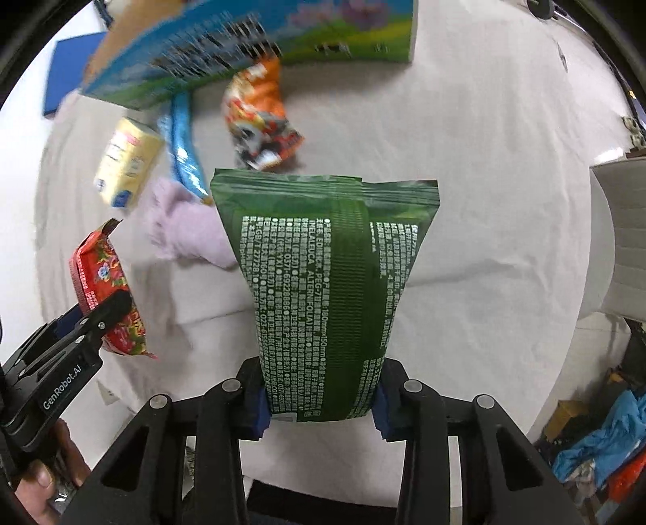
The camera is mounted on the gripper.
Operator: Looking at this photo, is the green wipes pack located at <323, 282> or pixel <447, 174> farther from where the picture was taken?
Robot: Pixel <447, 174>.
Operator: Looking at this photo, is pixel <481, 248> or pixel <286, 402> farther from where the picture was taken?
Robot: Pixel <481, 248>.
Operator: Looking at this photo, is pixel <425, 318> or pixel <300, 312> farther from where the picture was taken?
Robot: Pixel <425, 318>.
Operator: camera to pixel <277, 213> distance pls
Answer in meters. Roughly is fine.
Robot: 0.06 meters.
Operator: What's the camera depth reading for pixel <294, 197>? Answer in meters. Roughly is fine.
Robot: 0.07 meters.
